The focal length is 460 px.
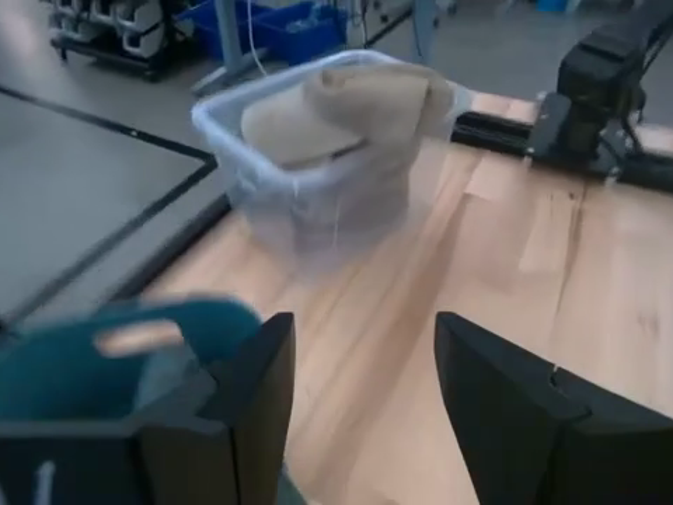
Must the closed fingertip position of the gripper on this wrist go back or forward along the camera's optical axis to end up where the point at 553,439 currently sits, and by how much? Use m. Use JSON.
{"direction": "back", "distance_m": 0.049}

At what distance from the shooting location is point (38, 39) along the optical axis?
3636mm

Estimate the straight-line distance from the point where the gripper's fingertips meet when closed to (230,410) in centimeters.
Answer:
5.2

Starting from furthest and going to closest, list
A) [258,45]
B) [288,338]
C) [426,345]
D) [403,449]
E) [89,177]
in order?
1. [258,45]
2. [89,177]
3. [426,345]
4. [403,449]
5. [288,338]

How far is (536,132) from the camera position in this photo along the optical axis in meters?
0.68

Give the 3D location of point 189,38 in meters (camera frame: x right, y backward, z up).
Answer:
(-1.125, -3.451, 1.638)

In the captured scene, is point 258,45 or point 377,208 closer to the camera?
point 377,208

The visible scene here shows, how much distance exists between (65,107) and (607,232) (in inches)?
124.36

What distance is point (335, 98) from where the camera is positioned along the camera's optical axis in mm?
390

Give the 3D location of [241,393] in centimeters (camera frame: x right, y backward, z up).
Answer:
(-1.4, -6.7, -2.1)

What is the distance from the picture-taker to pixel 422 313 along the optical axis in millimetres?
461

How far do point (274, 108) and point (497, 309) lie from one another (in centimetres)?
30.1

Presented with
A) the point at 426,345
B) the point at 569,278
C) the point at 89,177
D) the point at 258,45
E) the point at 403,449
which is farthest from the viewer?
the point at 258,45

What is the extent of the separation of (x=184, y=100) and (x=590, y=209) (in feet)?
9.14

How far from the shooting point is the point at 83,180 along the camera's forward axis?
2.21m

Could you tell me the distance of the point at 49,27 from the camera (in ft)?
11.36

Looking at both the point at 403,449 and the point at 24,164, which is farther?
the point at 24,164

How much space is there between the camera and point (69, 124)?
2.62 meters

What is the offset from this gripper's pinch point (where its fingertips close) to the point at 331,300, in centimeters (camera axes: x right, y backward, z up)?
(-1.3, -36.4, -3.0)

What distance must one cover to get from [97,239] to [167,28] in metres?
2.07

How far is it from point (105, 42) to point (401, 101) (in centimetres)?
378.8

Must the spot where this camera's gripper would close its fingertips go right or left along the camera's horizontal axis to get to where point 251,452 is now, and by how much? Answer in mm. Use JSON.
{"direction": "left", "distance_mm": 20}

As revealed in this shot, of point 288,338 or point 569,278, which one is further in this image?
point 569,278

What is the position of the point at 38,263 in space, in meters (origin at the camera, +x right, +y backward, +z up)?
(-1.205, -1.791, -0.043)

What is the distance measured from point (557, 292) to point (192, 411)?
49.2cm

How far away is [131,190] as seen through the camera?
7.100ft

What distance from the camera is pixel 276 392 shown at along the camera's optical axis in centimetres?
8.2
